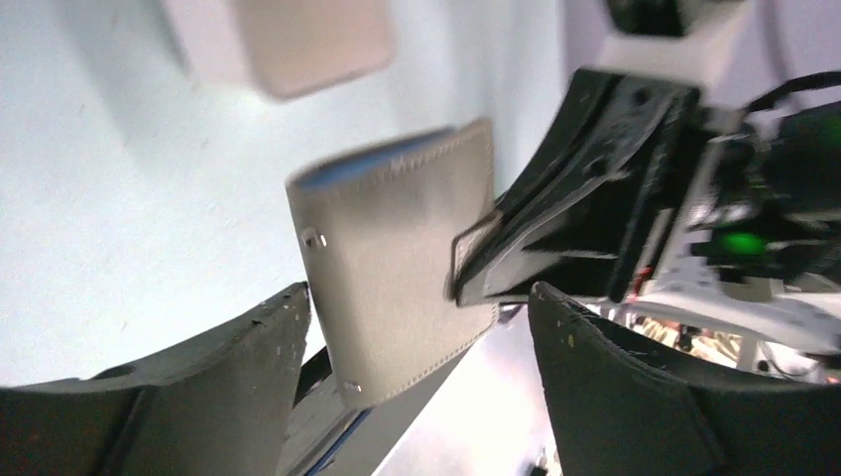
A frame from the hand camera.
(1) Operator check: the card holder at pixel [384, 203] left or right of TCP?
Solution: Left.
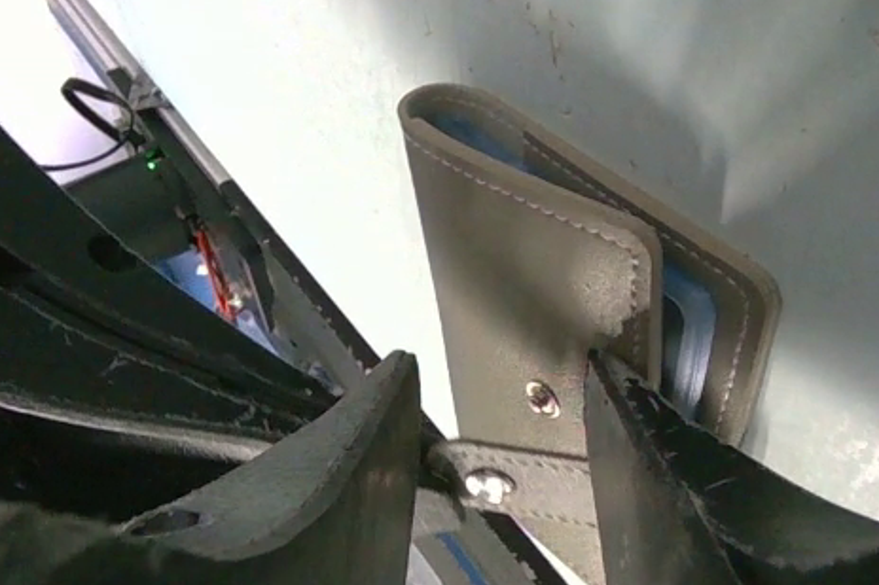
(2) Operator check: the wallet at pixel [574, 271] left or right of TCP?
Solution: Right.
